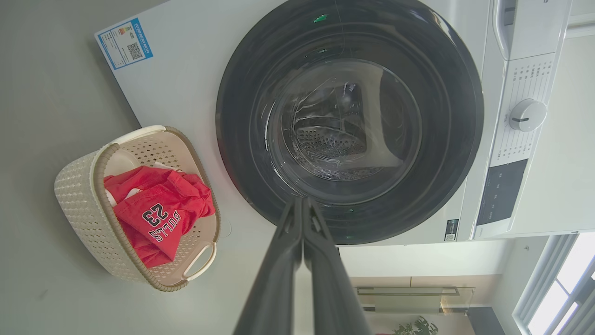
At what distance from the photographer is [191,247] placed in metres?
0.464

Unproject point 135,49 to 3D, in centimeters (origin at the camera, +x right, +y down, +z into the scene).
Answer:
(-28.8, -22.9, 39.3)

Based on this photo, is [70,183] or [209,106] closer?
[70,183]

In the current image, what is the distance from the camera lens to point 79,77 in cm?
38.4

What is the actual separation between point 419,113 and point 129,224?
0.501 m

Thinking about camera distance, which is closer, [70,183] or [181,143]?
[70,183]

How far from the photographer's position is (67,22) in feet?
1.167

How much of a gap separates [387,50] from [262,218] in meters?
0.421

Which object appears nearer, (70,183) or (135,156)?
(70,183)

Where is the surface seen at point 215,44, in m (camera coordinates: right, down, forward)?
(-0.137, -0.222, 0.375)

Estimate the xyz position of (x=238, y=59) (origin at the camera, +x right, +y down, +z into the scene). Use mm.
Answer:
(-94, -188, 359)

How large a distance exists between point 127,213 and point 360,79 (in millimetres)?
436

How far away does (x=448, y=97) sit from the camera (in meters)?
0.348

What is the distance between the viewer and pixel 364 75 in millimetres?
397

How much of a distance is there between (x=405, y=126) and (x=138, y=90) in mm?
510

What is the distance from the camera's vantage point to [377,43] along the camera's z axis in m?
0.353

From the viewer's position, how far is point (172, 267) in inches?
16.61

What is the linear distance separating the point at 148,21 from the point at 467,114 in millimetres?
540

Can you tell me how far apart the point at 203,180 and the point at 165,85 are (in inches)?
7.79

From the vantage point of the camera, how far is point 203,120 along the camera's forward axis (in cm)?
44.0

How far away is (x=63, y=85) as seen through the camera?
0.360 metres
